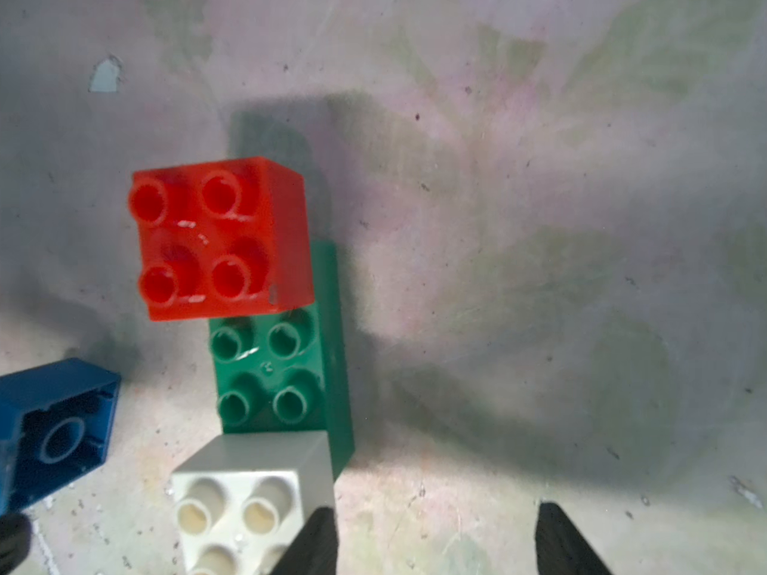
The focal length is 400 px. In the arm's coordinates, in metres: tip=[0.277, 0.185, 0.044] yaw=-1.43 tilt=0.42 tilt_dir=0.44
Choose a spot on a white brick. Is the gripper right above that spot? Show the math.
White brick: pixel (245, 510)
Going straight down, the gripper lands at: (439, 453)
Error right in the picture ~ -0.036 m
Error up in the picture ~ 0.007 m (measured in the arm's xy plane; from this camera angle, the point appears below the landing spot)
Picture right, in the arm's axes = (cos(yaw), sin(yaw)) = (cos(-1.43), sin(-1.43)) = (0.140, -0.990)
Picture up, in the arm's axes = (-sin(yaw), cos(yaw)) = (0.990, 0.140)
Move = error right * picture right + error up * picture up = -0.036 * (0.140, -0.990) + 0.007 * (0.990, 0.140) = (0.002, 0.037) m
Target = tip + move = (0.277, 0.185) + (0.002, 0.037) = (0.279, 0.222) m
Distance to move = sqrt(0.002**2 + 0.037**2) = 0.037 m
Lined up (within 0.02 m)? 0.037 >= 0.02, so no
